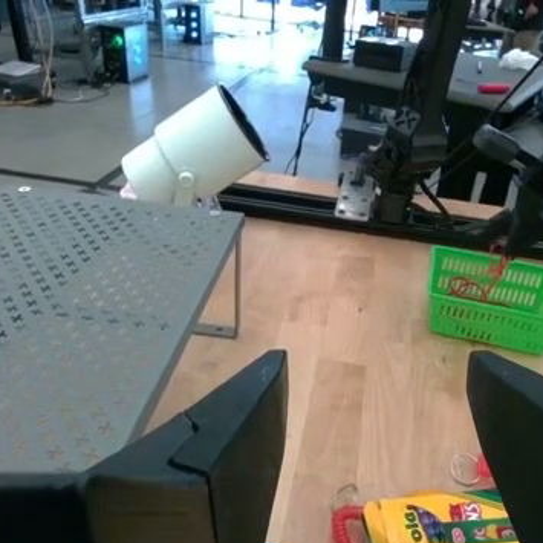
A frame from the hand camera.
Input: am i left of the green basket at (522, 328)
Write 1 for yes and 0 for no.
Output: 1
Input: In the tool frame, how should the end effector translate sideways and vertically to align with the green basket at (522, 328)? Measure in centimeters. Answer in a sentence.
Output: The sideways and vertical offset from the gripper's axis to the green basket at (522, 328) is 18.3 centimeters to the right and 16.5 centimeters down.
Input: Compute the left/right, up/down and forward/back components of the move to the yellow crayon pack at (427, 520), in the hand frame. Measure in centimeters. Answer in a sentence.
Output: The gripper-frame move from the fingertips to the yellow crayon pack at (427, 520) is 5.2 centimeters to the right, 21.0 centimeters down and 16.1 centimeters forward.
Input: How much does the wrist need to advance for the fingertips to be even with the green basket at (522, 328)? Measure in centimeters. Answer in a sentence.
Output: The forward offset of the green basket at (522, 328) from the gripper's fingertips along the gripper's axis is 36.8 centimeters.
